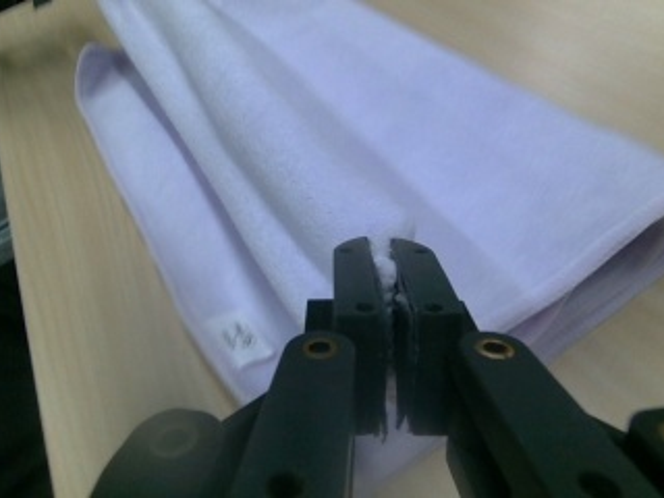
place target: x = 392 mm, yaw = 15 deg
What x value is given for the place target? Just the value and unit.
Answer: 392 mm
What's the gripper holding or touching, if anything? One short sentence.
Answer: It's pinching a fold of the cloth between its fingertips.
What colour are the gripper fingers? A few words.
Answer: Black or very dark
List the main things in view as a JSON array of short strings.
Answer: ["gripper", "cloth", "tag", "table"]
depth from camera for the small label at (241, 339)
Roughly is fine.
Answer: 186 mm
